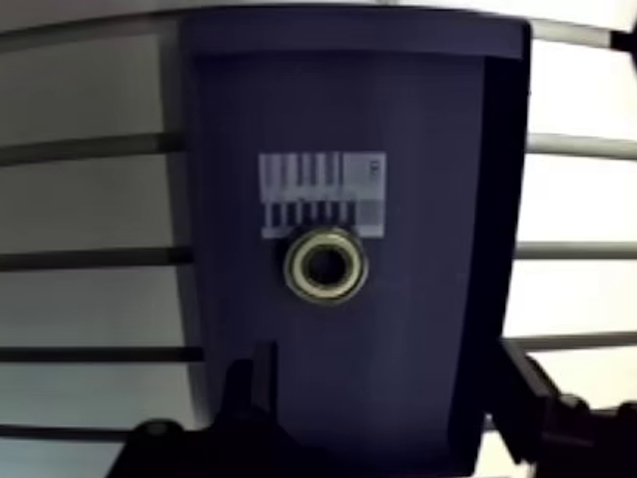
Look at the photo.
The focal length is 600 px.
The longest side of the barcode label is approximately 5.0 cm.
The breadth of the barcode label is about 2.9 cm.
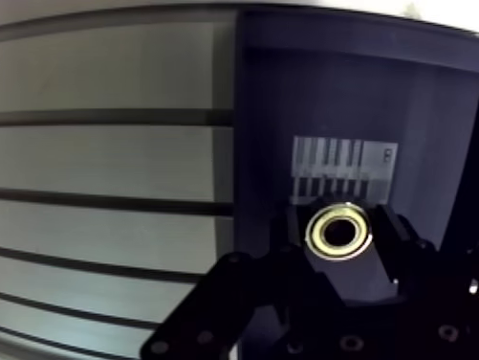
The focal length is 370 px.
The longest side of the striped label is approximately 5.0 cm.
